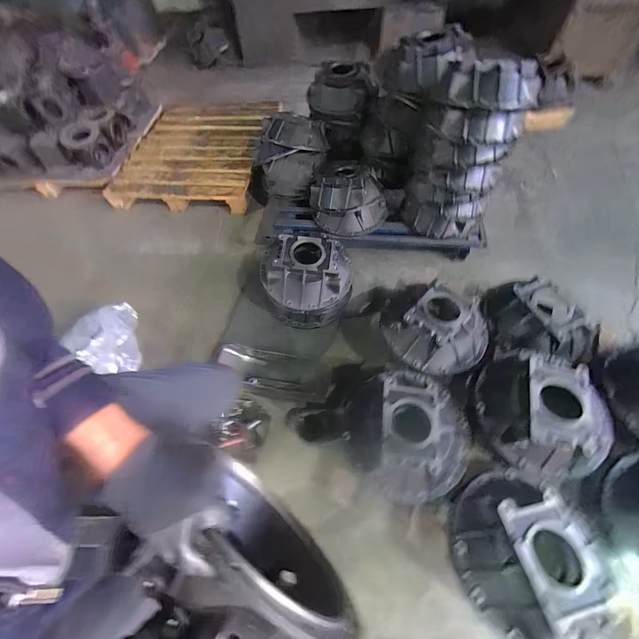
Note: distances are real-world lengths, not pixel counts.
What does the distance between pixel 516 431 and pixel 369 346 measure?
1.936ft

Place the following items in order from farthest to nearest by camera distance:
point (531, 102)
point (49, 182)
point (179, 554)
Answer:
point (49, 182) > point (531, 102) > point (179, 554)

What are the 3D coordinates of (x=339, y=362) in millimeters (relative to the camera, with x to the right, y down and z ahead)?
(86, 190, 1310)

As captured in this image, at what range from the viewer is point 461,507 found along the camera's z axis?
32.64 inches

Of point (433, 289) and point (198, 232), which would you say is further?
point (198, 232)

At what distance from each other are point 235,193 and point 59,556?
190.6cm

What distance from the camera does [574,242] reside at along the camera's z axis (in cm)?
155.1

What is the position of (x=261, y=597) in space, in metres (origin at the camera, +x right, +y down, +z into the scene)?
(-0.057, 0.272, 0.294)

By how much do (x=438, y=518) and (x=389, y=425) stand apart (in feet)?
1.192

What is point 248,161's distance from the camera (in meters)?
2.015

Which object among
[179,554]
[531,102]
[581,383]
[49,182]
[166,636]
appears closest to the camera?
[179,554]

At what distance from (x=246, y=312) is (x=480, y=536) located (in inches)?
49.15

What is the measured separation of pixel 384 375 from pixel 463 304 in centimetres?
39.2

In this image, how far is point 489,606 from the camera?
0.724 m

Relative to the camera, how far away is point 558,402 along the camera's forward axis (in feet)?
2.835

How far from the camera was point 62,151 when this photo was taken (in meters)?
2.013

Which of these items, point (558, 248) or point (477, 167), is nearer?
point (477, 167)

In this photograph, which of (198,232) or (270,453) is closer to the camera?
(270,453)

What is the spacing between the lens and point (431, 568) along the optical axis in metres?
0.898

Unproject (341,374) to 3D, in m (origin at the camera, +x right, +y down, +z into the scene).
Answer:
(0.091, 0.230, 1.258)

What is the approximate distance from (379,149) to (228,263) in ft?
3.495

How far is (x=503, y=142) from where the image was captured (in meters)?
1.046

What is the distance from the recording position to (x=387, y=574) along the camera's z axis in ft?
3.012
